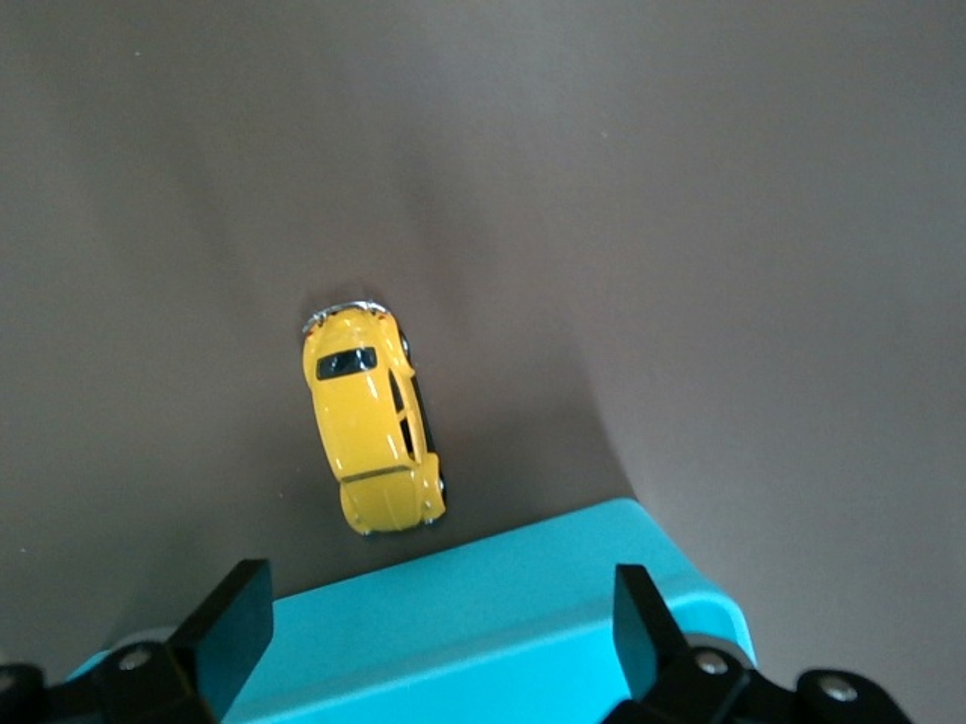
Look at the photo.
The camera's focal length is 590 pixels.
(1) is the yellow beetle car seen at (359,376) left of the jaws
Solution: yes
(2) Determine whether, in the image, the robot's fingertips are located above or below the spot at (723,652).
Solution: above
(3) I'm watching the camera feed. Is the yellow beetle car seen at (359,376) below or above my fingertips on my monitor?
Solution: above
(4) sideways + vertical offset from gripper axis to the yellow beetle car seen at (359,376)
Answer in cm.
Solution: left 4.0 cm, up 4.6 cm
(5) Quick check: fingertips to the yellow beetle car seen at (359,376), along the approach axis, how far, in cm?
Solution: 8.2 cm
